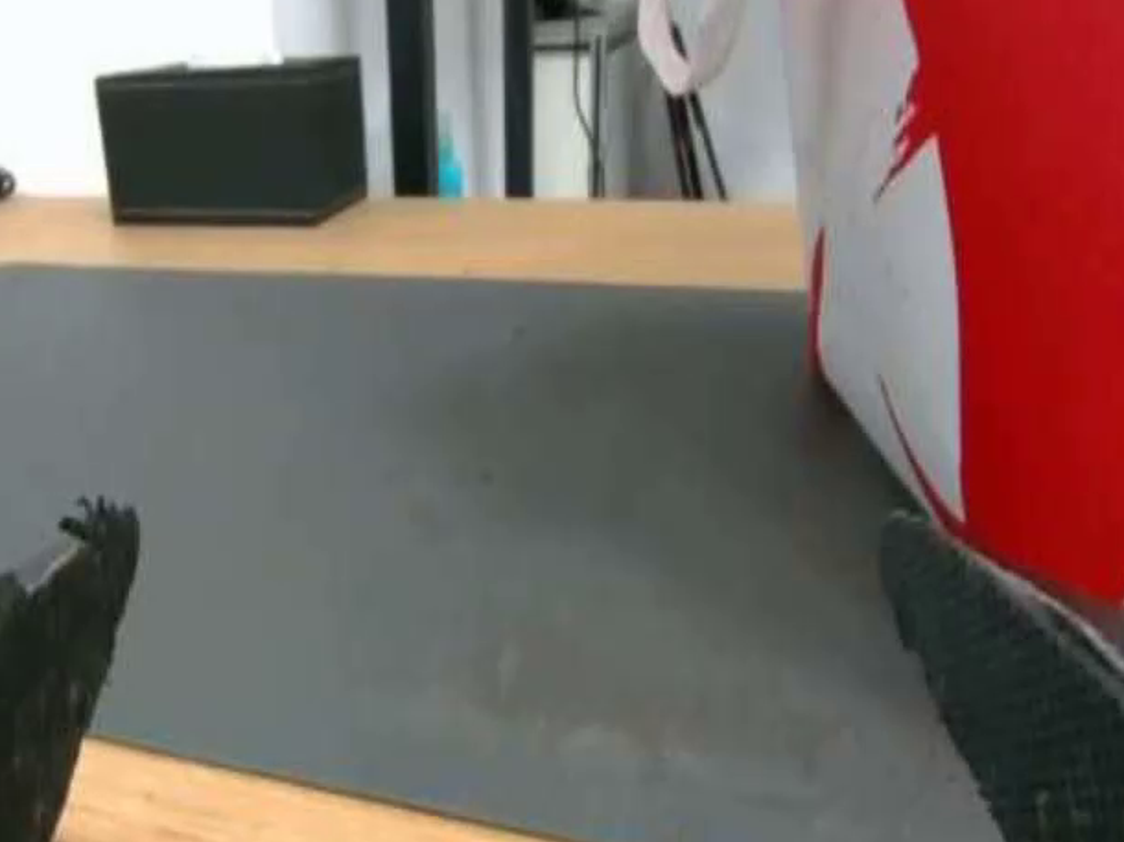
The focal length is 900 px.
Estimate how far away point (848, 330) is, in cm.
30.5
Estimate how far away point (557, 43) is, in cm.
188.7
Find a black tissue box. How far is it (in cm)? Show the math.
Location: (233, 142)
Endpoints: (103, 153), (364, 137)
Size in the image = sqrt((364 - 103)^2 + (153 - 137)^2) = 261 px
Physical size ≈ 23.0 cm
Distance = focal length * physical size / size in the image = 900 * 23.0 / 261 = 79.3 cm
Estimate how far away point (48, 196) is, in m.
0.972
